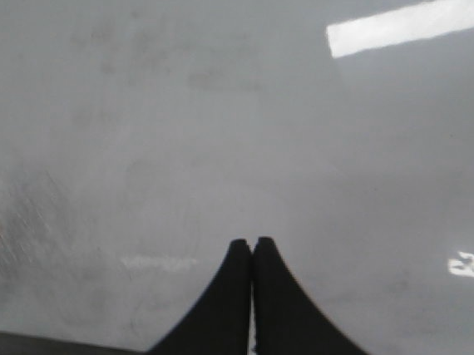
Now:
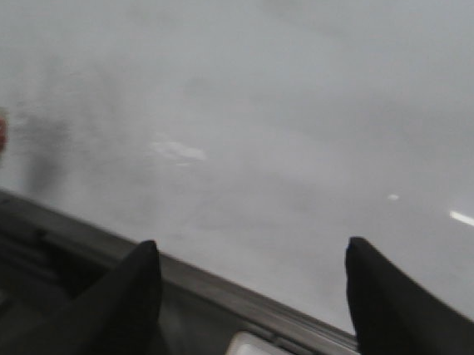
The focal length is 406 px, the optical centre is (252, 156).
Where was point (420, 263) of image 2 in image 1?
[380, 279]
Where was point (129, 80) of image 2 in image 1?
[72, 181]
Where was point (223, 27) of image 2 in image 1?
[150, 111]
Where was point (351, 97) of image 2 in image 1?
[274, 139]
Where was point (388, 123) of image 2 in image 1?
[312, 153]
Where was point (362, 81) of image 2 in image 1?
[279, 122]
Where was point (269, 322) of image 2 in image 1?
out of view
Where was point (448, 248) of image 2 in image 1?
[401, 256]
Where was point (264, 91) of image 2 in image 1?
[197, 156]
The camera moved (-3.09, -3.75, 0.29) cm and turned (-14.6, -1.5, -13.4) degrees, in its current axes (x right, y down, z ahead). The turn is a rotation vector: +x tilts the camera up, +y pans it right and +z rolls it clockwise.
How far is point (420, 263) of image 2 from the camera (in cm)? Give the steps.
In image 1: (380, 279)
Lens distortion: small
With the camera's turn undone = (380, 279) rotated by (14.6, 1.5, 13.4) degrees = (366, 199)
Disparity in y = 199 - 263 = -64 px
Pixels from centre = 199 - 156 = 43 px
Depth = (focal length · move down - pixels from centre · move ahead) / disparity = (406 · (-3.75) - 43 · 0.29) / (-64) = (-1522.5 - 12.47) / (-64) = -1534.97 / (-64) = 24.0 cm
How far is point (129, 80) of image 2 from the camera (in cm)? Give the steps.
In image 1: (72, 181)
Lens distortion: small
With the camera's turn undone = (72, 181) rotated by (14.6, 1.5, 13.4) degrees = (91, 35)
Disparity in y = 35 - 80 = -45 px
Pixels from centre = 35 - 156 = -121 px
Depth = (focal length · move down - pixels from centre · move ahead) / disparity = (406 · (-3.75) - (-121) · 0.29) / (-45) = (-1522.5 - (-35.09)) / (-45) = -1487.41 / (-45) = 33.1 cm
